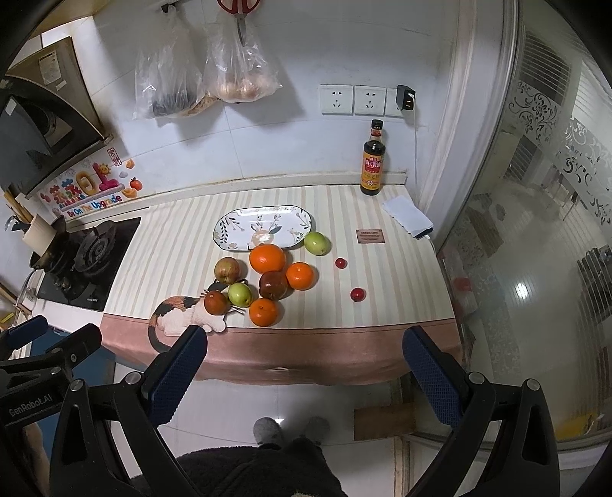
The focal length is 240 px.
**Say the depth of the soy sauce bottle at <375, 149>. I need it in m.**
Its depth is about 0.587 m.

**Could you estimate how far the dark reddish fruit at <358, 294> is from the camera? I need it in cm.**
The camera is 51.2 cm from the dark reddish fruit at <358, 294>.

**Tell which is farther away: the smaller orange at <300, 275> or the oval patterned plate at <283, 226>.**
That's the oval patterned plate.

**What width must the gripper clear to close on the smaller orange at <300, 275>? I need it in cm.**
About 6.3 cm across.

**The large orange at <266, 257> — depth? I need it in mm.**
About 532 mm.

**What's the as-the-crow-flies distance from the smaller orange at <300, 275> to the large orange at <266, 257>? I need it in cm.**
My estimate is 8.7 cm.

